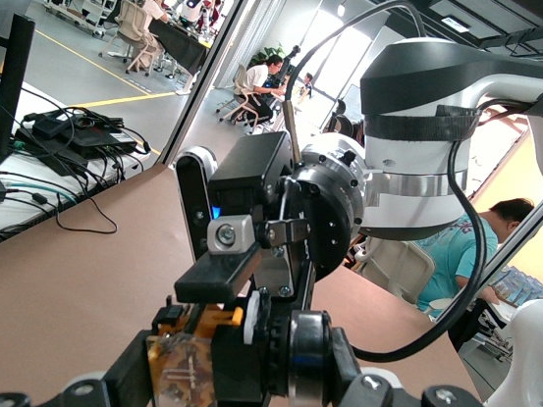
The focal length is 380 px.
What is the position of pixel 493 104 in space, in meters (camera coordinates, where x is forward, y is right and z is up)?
(0.333, 0.194, 0.087)

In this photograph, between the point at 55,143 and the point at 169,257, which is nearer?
the point at 169,257

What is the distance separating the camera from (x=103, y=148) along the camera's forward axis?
3.763 feet

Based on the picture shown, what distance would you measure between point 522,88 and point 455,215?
0.395 ft

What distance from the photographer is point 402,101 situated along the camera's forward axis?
0.311m

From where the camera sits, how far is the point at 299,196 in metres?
0.255

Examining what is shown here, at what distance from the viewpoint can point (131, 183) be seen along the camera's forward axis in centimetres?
113.6

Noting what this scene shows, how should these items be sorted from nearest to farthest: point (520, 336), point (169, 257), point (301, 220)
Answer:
point (301, 220) → point (520, 336) → point (169, 257)

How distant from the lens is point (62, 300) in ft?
2.145

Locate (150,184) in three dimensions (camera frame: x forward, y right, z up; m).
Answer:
(1.195, -0.382, 0.059)

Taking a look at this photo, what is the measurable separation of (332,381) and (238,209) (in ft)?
0.264

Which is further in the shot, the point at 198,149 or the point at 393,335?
the point at 393,335

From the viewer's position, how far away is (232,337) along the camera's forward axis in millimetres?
126

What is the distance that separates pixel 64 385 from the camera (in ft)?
1.748

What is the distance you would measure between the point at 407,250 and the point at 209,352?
2047 millimetres

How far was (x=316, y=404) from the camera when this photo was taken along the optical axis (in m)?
0.129

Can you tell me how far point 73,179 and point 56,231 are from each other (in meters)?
0.241
